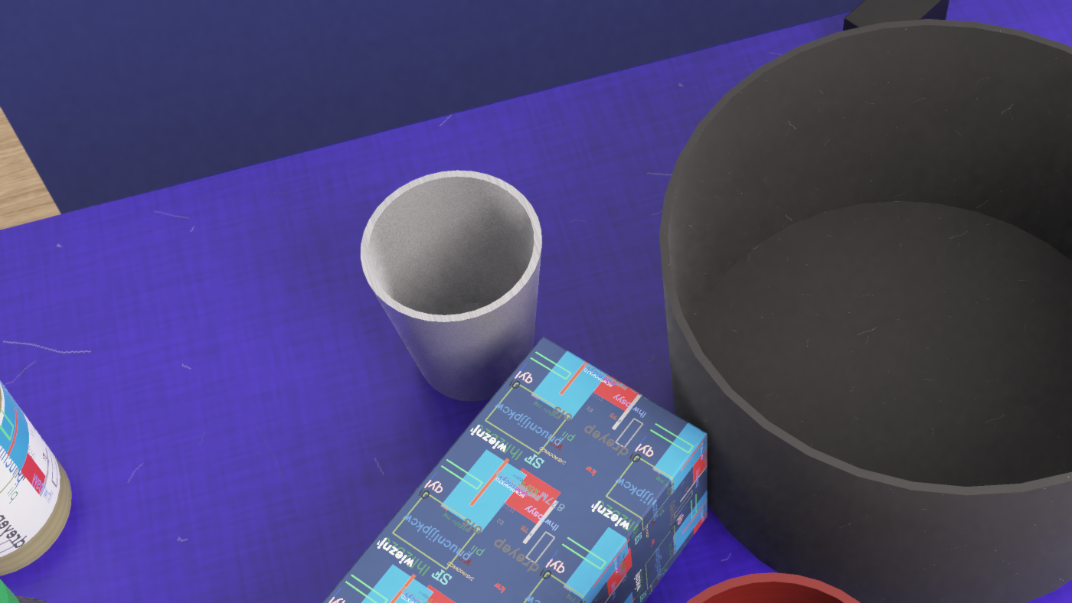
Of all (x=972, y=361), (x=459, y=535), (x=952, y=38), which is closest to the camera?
(x=459, y=535)

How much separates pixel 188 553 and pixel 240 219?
0.164 m

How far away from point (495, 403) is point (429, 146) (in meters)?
0.195

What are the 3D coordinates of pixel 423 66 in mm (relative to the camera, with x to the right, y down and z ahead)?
(-81, -170, 1206)

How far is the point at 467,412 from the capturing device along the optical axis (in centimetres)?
69.5

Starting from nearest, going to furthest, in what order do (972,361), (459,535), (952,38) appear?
(459,535) < (952,38) < (972,361)

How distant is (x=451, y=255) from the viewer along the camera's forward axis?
27.31 inches

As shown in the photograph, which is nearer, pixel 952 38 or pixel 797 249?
pixel 952 38

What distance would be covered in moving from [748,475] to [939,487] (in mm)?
80

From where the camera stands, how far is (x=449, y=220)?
26.67 inches

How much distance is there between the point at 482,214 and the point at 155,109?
56.5cm

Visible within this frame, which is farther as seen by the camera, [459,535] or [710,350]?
[710,350]

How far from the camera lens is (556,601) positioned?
0.569 metres

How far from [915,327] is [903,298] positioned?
0.015 m

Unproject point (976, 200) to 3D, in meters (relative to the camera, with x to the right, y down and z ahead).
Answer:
(0.189, -0.043, 0.715)

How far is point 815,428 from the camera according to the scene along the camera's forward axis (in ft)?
2.206

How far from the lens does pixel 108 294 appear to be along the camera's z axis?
74.2 cm

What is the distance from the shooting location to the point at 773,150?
2.211 feet

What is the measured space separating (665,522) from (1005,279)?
0.645 ft

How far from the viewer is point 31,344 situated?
73.1 centimetres

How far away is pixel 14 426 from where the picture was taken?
0.631 m

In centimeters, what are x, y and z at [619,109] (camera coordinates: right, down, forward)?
(3.9, -8.9, 77.3)
